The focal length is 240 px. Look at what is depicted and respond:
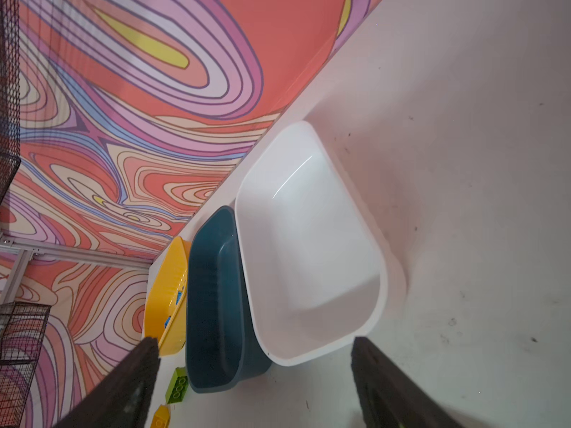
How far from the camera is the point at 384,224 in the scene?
0.263m

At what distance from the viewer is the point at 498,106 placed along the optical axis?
0.224 m

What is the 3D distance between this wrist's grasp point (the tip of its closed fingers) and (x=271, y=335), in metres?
0.188

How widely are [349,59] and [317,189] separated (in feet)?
0.609

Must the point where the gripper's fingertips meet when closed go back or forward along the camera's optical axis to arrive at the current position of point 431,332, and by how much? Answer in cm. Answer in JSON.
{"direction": "forward", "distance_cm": 12.2}

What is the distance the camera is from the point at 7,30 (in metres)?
0.289

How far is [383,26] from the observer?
1.085 feet

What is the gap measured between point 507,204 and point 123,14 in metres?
0.487

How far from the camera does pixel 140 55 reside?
357 millimetres

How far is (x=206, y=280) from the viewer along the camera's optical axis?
445 millimetres

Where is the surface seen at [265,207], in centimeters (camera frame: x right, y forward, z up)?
(-3.5, 38.8, 1.0)

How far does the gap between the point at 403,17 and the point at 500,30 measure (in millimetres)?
113

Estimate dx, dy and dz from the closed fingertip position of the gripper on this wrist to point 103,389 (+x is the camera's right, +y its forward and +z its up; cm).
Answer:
(-3.5, -3.4, 0.5)

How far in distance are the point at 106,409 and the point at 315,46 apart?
0.474 metres

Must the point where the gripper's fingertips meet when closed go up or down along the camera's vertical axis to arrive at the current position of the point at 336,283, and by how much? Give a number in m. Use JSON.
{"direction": "down", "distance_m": 0.023}

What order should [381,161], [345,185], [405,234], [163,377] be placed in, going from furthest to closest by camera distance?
[163,377] → [381,161] → [405,234] → [345,185]

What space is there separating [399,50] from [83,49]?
1.478ft

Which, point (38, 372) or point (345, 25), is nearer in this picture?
point (345, 25)

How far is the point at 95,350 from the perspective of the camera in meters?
0.683

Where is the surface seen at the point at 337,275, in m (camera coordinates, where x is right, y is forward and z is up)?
(0.056, 0.285, -0.065)

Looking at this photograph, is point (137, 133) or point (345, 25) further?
point (137, 133)

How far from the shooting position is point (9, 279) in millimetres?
591

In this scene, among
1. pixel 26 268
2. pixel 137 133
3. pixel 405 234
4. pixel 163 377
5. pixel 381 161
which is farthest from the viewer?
pixel 26 268

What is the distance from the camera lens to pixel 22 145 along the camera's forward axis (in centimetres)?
42.6

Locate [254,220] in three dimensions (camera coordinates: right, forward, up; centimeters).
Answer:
(-5.0, 36.7, -0.9)

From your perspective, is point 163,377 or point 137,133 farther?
point 163,377

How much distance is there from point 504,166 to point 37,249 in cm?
106.7
